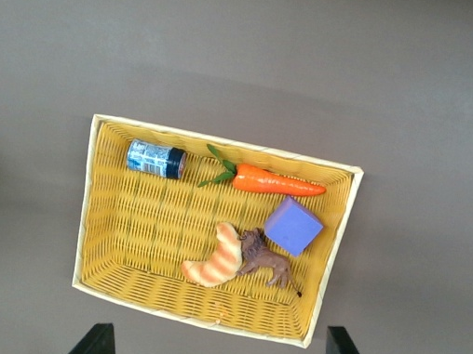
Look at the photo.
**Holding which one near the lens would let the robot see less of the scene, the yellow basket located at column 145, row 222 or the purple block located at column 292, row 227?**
the yellow basket

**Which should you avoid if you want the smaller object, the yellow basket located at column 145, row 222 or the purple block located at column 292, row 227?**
the yellow basket

